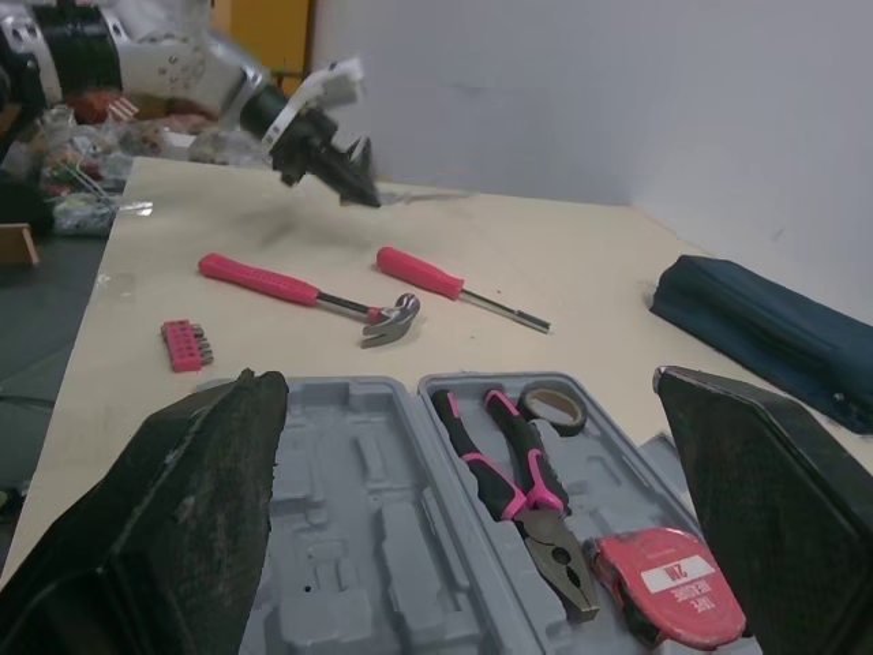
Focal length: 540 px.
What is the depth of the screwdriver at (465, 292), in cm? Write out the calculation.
Actual size ~ 17.1 cm
Endpoints: (376, 255), (549, 327)
Apparent size = sqrt((549 - 376)**2 + (327 - 255)**2) = 187 px
Distance from the camera = focal length * actual size / apparent size = 540 * 17.1 / 187 = 49.4 cm
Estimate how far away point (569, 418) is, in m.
0.352
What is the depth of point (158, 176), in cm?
60.1
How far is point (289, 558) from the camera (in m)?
0.220
